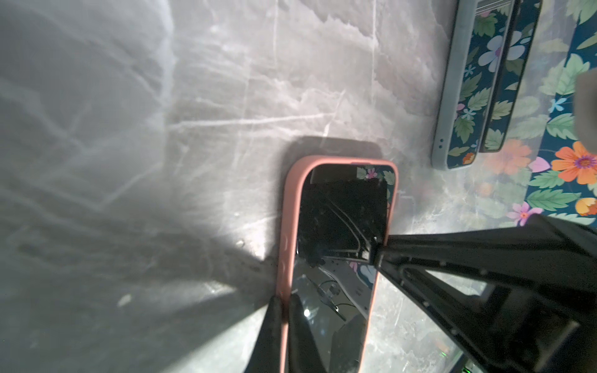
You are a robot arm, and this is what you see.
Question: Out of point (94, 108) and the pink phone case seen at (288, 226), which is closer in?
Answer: point (94, 108)

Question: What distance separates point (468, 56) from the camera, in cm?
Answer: 14.9

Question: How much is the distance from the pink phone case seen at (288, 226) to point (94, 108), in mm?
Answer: 71

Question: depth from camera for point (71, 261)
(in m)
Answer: 0.057

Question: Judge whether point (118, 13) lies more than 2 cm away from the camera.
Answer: Yes.

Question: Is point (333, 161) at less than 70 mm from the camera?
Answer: No.

